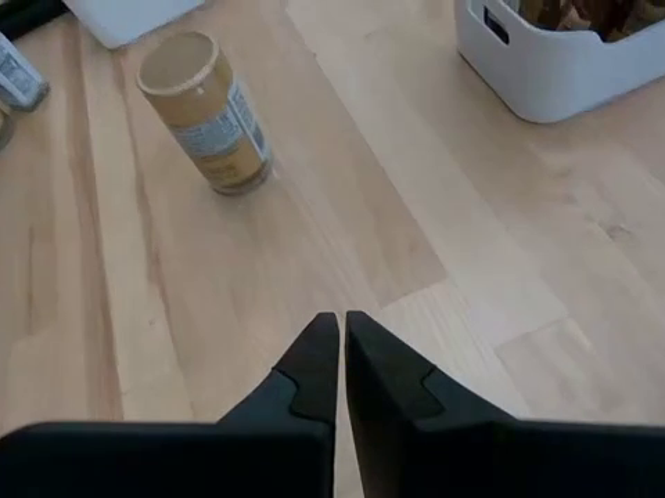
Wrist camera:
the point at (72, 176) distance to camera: 412 mm
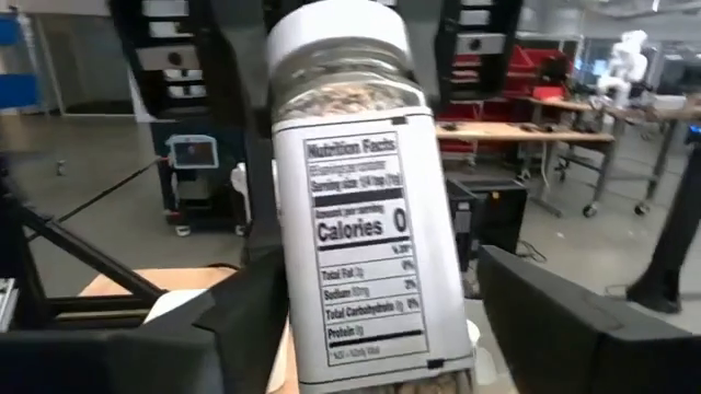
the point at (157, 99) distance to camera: 169 mm
